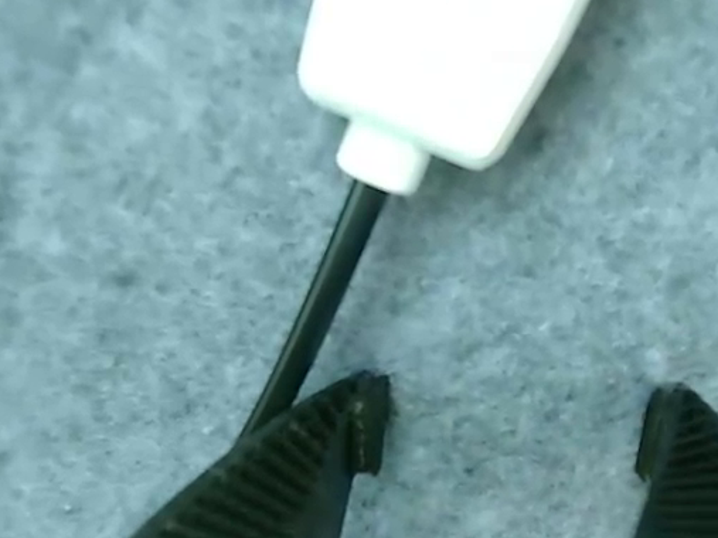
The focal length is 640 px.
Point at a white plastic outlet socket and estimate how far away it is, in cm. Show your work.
Position in the image: (443, 41)
Endpoints: (300, 59), (558, 59)
Size in the image = 558 - 300 = 258 px
Actual size ~ 4.1 cm
Depth = focal length * actual size / size in the image = 640 * 4.1 / 258 = 10.2 cm
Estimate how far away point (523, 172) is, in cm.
13.3
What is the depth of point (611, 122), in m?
0.128
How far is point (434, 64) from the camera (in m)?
0.102
